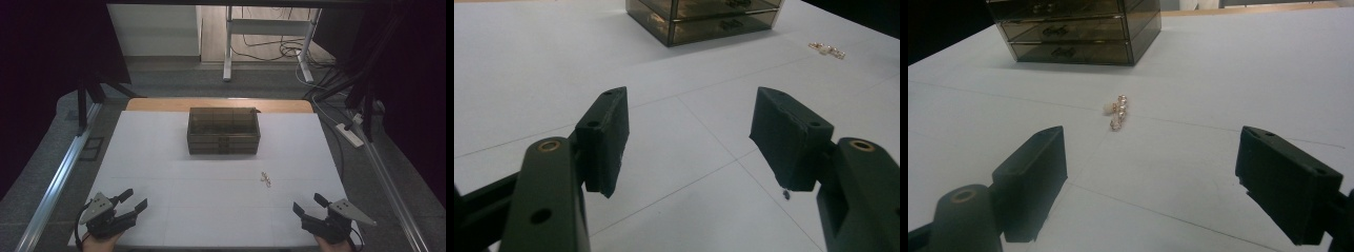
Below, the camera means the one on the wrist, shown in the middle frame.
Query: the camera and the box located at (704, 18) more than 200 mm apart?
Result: Yes
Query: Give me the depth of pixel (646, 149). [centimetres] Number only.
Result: 18.0
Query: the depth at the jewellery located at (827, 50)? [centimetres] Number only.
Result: 37.5
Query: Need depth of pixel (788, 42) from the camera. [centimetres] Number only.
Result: 38.6
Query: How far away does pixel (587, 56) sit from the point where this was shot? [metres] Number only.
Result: 0.264
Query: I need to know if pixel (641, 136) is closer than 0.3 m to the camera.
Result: Yes
